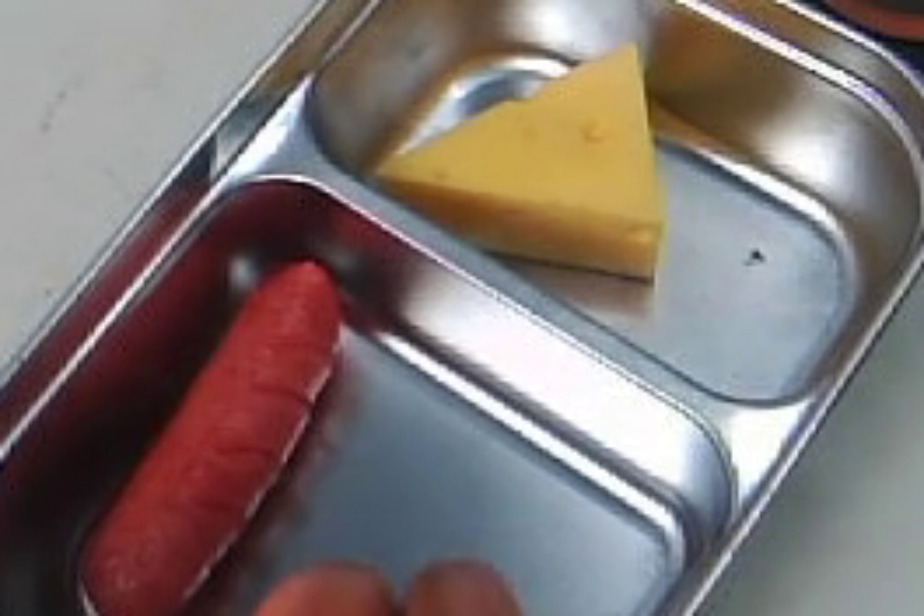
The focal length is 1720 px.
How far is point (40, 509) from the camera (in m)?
0.397
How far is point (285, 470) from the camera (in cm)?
42.2
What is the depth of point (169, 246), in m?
0.400
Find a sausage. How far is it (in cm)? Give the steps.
Location: (236, 425)
Endpoints: (174, 417), (273, 482)
Apparent span = √((273 − 174)² + (482 − 417)²) = 118 px
Real span ≈ 2.8 cm
Depth = focal length × real span ÷ apparent span = 1720 × 2.8 ÷ 118 = 40.8 cm
